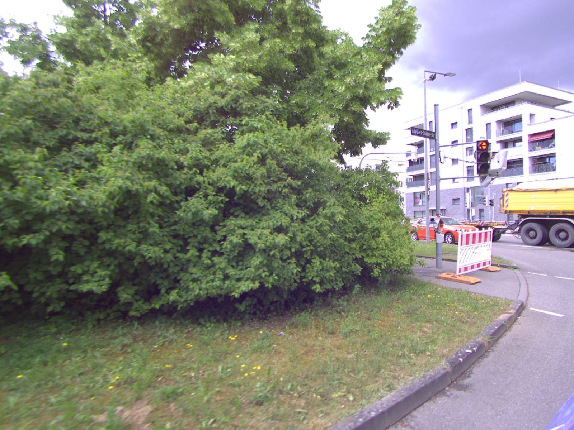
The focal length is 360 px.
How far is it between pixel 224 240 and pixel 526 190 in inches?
684

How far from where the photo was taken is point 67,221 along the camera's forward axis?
4131 mm

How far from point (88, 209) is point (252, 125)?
2.50 meters

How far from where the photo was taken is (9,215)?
3774mm

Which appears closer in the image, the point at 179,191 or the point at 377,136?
the point at 179,191

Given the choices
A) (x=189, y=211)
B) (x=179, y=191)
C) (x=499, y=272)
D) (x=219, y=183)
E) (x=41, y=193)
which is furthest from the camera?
(x=499, y=272)

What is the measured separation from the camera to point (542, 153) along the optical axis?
1806 inches

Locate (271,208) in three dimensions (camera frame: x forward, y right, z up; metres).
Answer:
(5.20, -0.23, 0.10)

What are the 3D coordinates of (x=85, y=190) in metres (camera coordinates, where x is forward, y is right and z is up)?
(4.13, -2.26, 0.27)

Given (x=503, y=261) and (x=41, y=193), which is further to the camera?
(x=503, y=261)

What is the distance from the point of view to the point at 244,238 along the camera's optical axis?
4.82 m

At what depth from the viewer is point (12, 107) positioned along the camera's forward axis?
14.2 ft

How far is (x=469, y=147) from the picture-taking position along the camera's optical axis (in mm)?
54106

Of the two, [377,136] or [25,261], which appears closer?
[25,261]

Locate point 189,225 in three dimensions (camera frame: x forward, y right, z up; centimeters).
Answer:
(470, -127, -13)

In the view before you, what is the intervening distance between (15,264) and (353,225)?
15.7ft

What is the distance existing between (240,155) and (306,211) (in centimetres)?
129

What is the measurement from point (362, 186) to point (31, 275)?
5.80 meters

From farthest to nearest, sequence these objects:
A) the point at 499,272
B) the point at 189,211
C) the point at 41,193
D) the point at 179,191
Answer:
1. the point at 499,272
2. the point at 179,191
3. the point at 189,211
4. the point at 41,193

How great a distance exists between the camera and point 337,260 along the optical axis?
225 inches

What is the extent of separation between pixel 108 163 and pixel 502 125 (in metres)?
58.0

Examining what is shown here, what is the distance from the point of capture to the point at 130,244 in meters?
4.15

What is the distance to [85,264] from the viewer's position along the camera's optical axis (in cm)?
412
